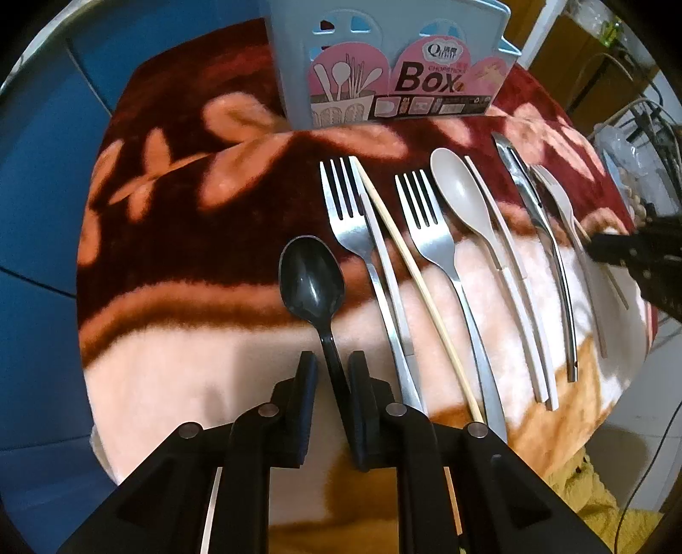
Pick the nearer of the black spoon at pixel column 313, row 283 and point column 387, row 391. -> Point column 387, row 391
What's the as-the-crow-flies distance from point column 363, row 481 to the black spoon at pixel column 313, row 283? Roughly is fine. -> 11 centimetres
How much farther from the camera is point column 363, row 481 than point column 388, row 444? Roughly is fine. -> 4 centimetres
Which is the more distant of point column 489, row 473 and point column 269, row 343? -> Point column 269, row 343
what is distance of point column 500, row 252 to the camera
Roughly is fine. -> 13 centimetres
